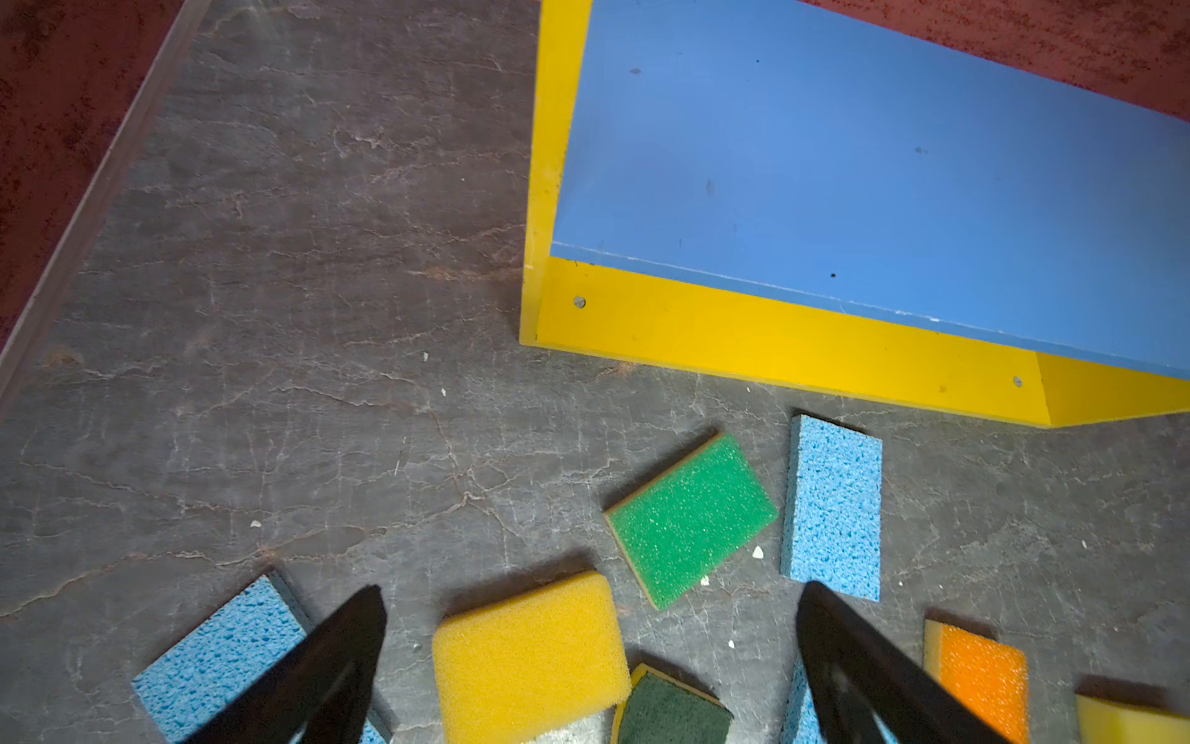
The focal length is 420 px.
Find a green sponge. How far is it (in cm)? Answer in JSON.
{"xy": [704, 507], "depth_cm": 30.5}
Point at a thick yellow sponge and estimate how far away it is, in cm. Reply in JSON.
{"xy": [530, 664], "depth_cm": 25.4}
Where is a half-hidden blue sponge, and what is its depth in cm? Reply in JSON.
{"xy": [832, 504], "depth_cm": 33.0}
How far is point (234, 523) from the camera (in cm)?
26.6
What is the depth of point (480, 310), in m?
0.332
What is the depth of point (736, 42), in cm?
25.4
